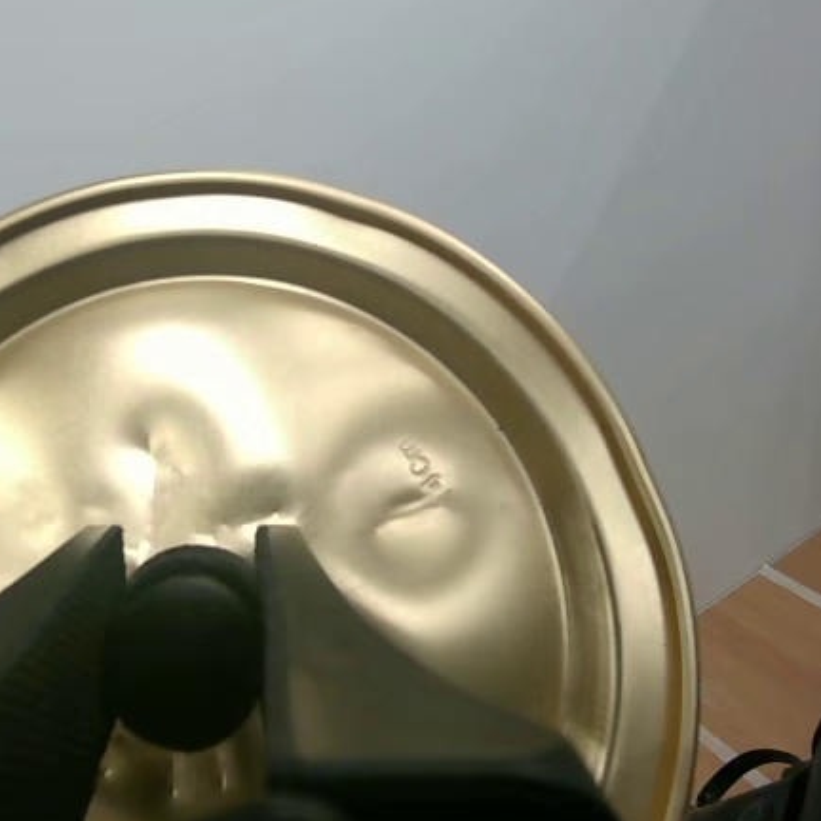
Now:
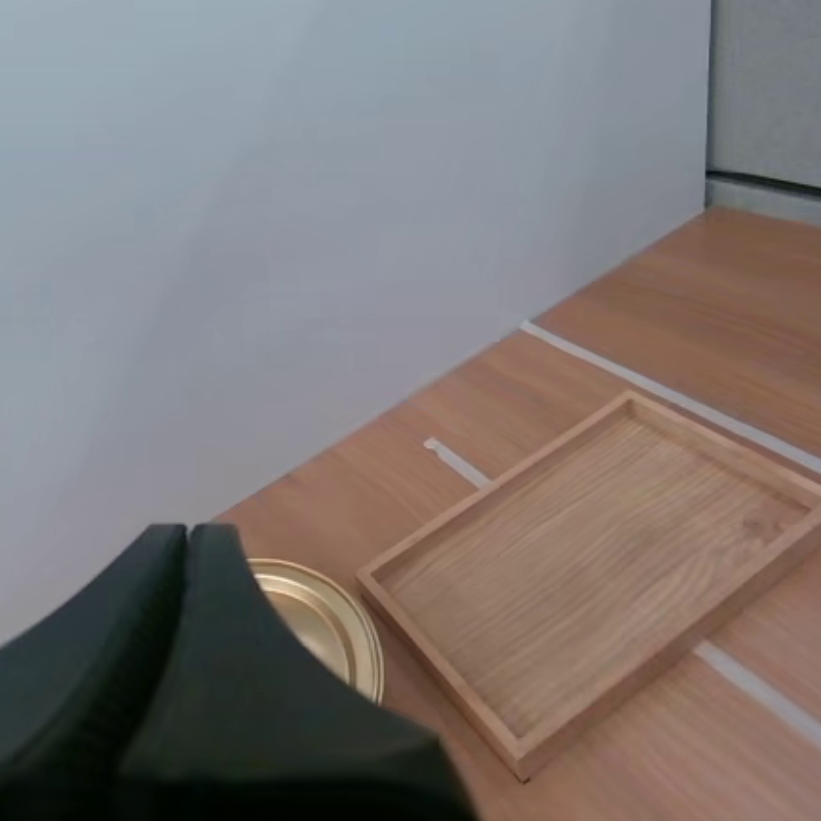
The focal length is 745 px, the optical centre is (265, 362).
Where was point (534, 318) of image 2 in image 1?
[776, 561]
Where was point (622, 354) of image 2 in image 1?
out of view
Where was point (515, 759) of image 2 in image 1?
out of view
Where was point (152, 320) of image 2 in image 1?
hidden
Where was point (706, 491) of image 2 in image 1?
out of view
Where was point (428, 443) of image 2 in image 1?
hidden
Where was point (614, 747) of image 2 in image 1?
out of view
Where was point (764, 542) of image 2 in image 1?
out of view
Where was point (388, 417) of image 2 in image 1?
hidden
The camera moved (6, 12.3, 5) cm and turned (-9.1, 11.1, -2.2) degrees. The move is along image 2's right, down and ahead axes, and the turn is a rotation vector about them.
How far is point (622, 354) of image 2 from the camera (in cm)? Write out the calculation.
Match in image 1: out of view, so can't triangulate
Depth ≈ 63.4 cm
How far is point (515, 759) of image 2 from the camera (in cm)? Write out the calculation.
Match in image 1: out of view, so can't triangulate
Depth ≈ 38.3 cm
